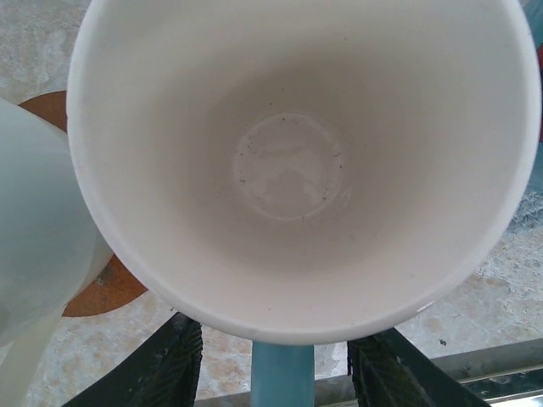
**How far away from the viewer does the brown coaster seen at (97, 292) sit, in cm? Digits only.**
15.9

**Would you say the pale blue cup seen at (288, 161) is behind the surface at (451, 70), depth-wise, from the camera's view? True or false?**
true

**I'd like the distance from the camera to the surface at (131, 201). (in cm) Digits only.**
6.5

